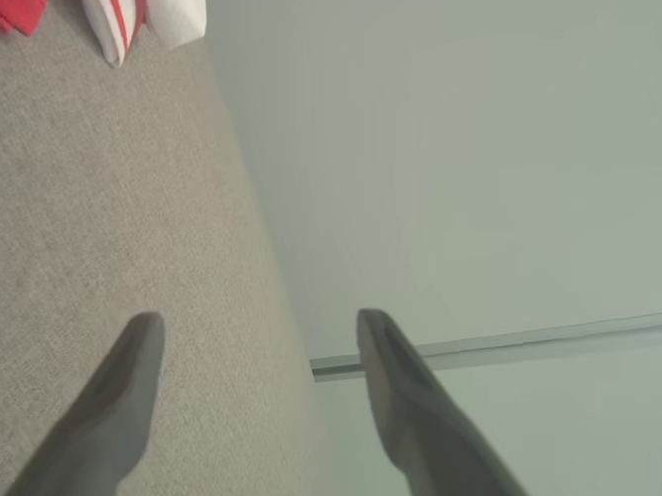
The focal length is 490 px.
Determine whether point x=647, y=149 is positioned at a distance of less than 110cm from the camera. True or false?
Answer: True
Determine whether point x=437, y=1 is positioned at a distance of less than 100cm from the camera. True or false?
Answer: True
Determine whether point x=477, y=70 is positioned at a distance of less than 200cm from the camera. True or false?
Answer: True
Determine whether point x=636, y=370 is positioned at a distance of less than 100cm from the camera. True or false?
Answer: True
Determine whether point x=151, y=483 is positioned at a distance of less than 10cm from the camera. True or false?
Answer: False
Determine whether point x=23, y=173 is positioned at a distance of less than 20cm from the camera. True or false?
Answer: True
